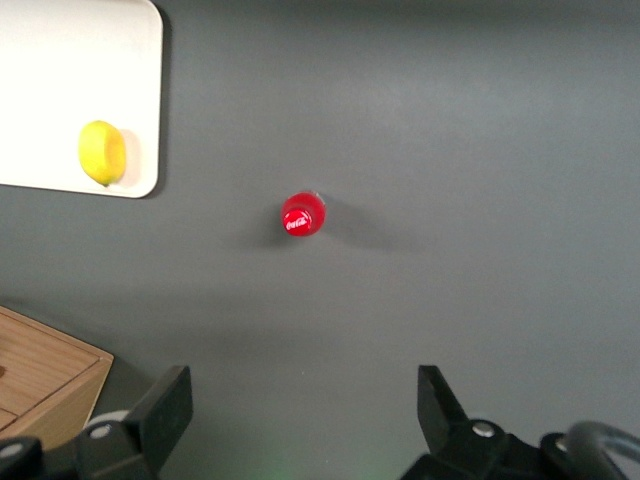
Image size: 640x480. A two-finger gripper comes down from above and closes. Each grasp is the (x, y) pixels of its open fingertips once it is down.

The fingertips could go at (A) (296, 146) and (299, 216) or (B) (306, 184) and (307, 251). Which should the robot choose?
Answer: B

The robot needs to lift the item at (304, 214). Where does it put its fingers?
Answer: [[265, 206], [334, 227]]

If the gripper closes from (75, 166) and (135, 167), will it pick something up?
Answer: Yes

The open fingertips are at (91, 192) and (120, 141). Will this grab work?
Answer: No

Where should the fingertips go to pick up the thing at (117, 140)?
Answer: [[73, 152], [136, 151]]

